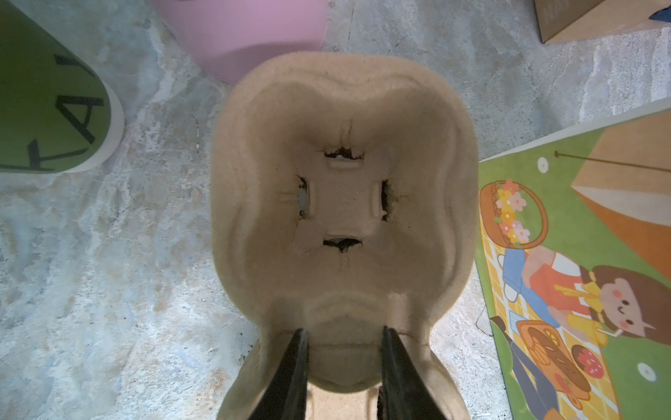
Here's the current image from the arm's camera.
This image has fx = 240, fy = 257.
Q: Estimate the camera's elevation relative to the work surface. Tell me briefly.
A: The camera is at 16.7 cm.
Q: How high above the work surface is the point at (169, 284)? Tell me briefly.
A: It's 0.0 cm up.
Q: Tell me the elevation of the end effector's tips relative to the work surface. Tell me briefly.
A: I'd estimate 7.2 cm.
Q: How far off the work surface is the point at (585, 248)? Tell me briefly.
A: It's 7.9 cm up.
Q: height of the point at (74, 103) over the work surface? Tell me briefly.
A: Its height is 3.6 cm.
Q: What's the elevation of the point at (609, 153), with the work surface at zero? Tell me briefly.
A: Its height is 9.5 cm.
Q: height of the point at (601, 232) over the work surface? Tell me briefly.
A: It's 8.7 cm up.
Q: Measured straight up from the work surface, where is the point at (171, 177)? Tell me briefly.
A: It's 0.0 cm up.
